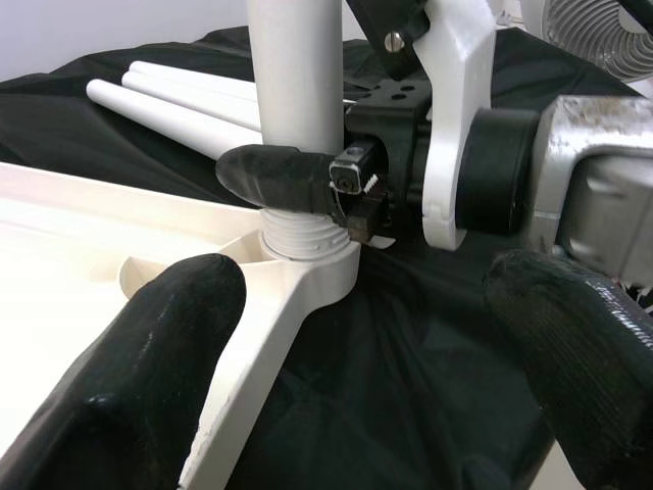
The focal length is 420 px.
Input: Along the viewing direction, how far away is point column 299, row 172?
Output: approximately 0.157 m
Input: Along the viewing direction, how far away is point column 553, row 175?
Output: approximately 0.117 m
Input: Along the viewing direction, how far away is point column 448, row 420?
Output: approximately 0.176 m
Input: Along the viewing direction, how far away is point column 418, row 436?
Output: approximately 0.170 m
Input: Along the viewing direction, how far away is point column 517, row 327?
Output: approximately 0.085 m
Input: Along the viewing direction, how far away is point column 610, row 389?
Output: approximately 0.061 m
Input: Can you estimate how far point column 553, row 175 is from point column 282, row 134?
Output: approximately 0.100 m
